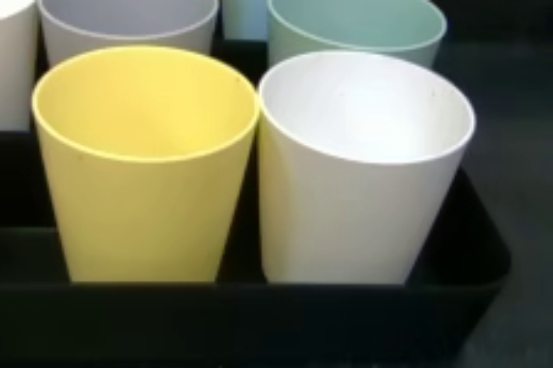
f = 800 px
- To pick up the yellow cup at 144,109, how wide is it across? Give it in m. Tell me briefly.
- A gripper closing on the yellow cup at 144,109 needs an opening of about 0.062 m.
